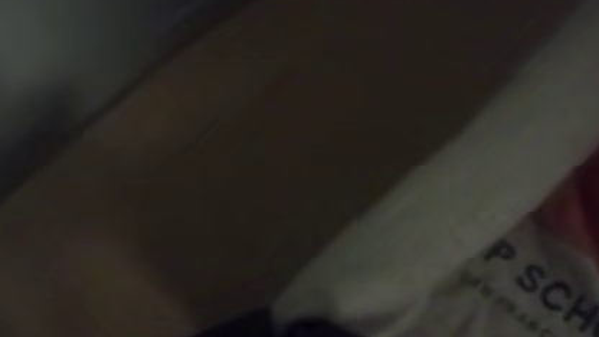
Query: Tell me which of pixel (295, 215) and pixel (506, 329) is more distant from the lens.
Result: Pixel (295, 215)
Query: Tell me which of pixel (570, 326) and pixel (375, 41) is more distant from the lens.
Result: Pixel (375, 41)
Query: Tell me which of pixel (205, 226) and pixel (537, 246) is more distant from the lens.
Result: Pixel (205, 226)
